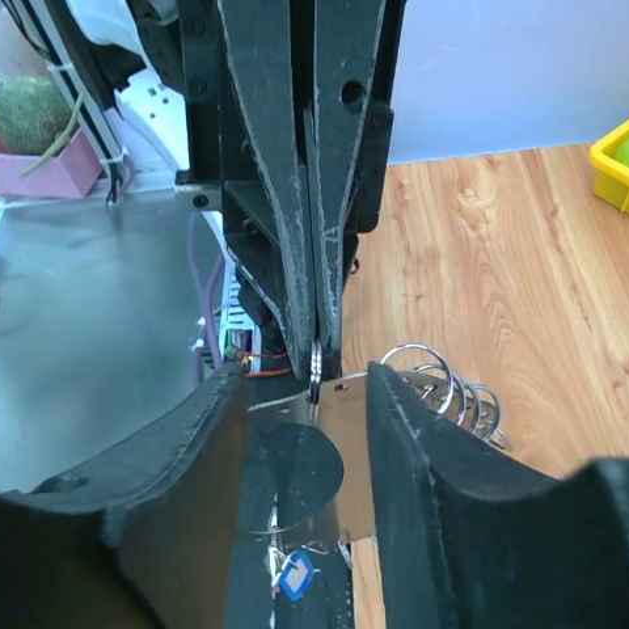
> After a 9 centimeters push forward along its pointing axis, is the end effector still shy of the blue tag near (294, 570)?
no
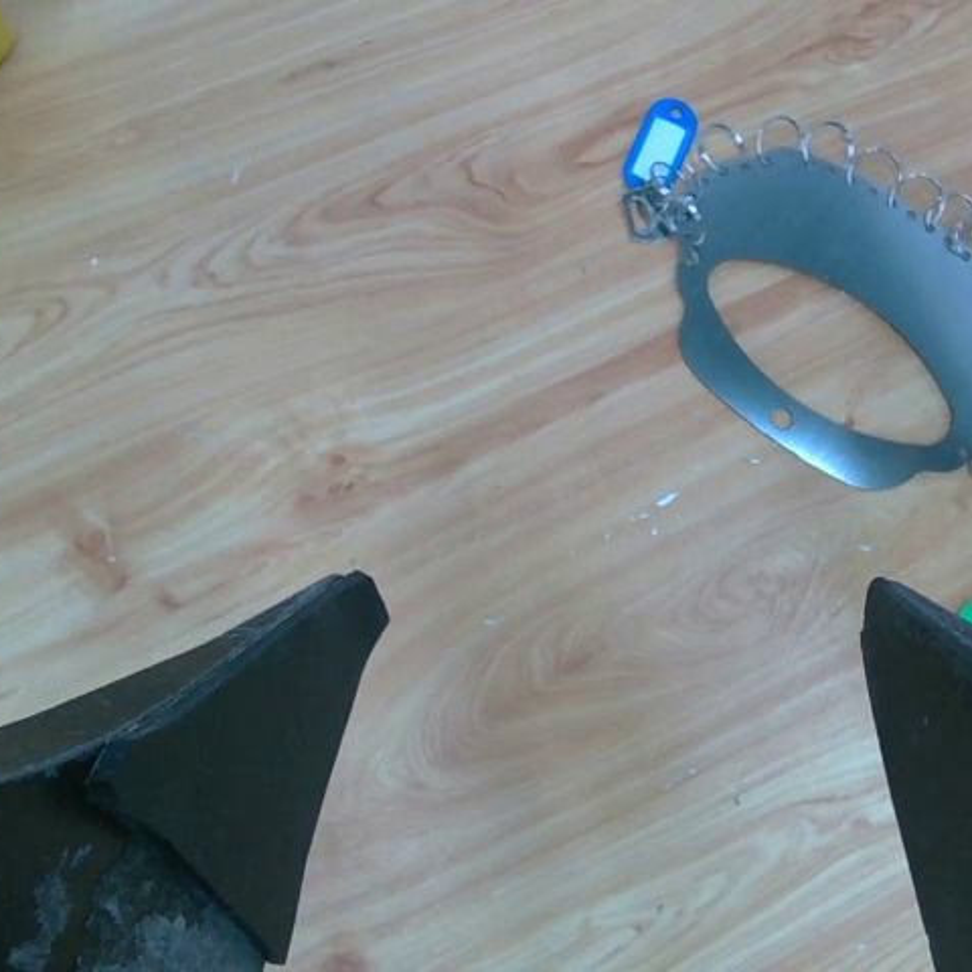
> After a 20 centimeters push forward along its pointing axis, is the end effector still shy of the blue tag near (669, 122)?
yes
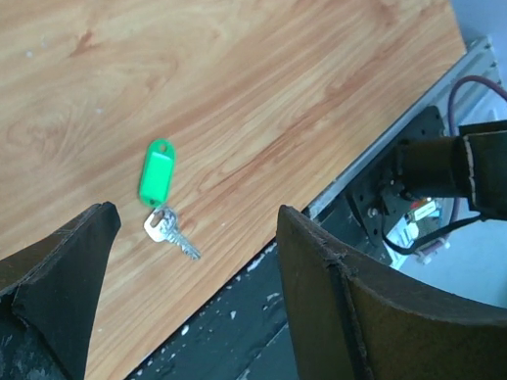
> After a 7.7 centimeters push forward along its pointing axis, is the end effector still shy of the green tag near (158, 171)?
yes
